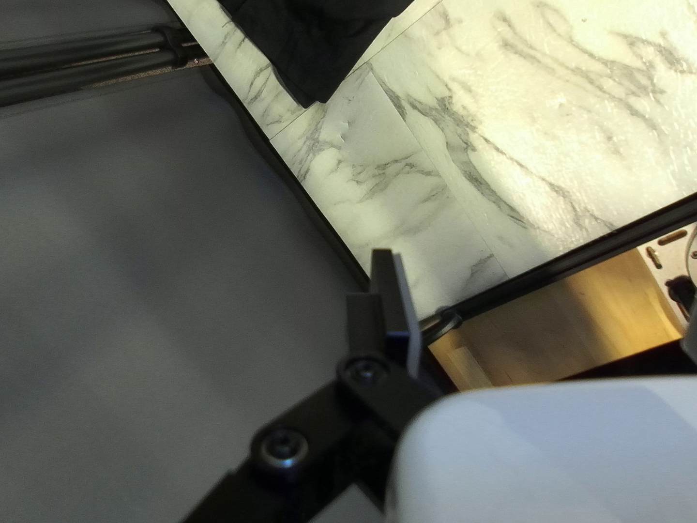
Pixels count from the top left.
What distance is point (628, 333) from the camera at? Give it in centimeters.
about 64.9 centimeters
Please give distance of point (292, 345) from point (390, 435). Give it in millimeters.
about 472 millimeters
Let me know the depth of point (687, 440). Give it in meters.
about 0.074 meters
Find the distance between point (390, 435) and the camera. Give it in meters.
about 0.096 meters
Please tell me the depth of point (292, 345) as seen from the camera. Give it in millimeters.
about 560 millimeters
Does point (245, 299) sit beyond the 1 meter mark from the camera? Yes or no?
no
